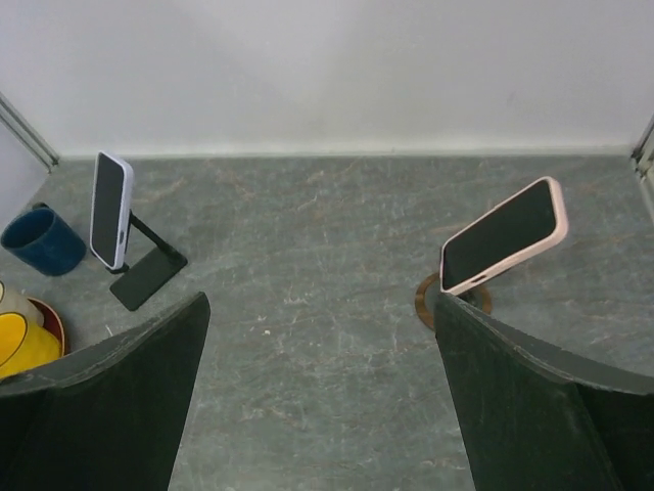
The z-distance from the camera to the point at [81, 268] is 67.5 centimeters.
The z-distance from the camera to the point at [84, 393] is 7.3 centimeters.
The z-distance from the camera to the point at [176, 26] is 62.4 centimeters.
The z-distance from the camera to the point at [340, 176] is 69.3 centimeters.
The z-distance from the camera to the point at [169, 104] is 74.9 centimeters.
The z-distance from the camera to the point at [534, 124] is 63.8 centimeters.
